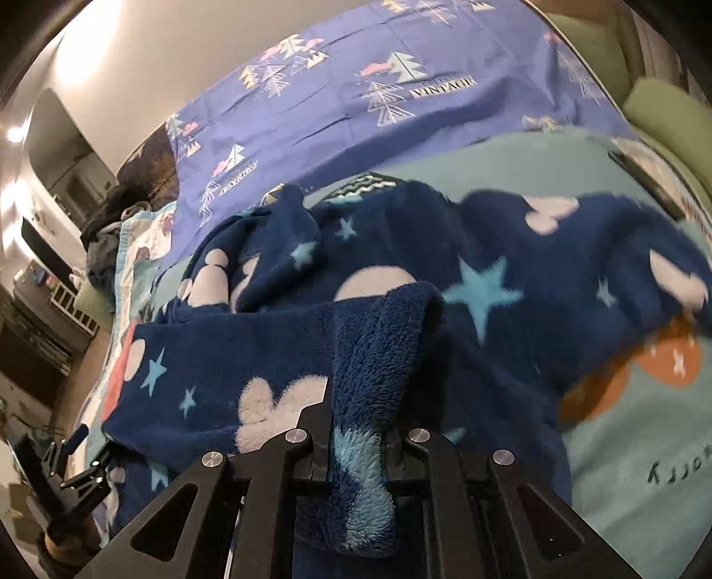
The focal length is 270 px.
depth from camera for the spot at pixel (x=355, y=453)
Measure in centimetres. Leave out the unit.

8.1

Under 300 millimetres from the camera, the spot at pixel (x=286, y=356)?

yep

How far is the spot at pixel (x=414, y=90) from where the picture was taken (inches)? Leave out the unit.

18.5

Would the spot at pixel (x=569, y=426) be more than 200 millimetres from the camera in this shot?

nope

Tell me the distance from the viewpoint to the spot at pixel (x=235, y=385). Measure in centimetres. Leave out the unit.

16.0

